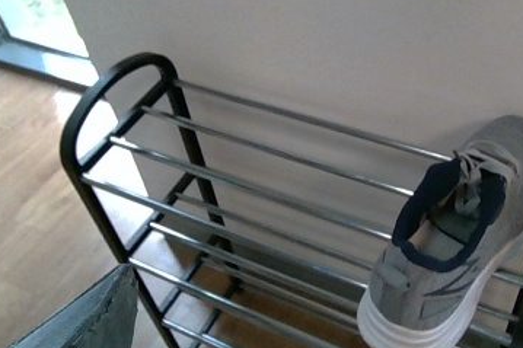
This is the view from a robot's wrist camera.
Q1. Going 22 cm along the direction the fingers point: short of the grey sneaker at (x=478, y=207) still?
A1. yes

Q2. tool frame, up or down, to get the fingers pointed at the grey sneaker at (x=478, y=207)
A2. down

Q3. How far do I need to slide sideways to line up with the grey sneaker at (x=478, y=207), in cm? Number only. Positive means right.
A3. 10.2

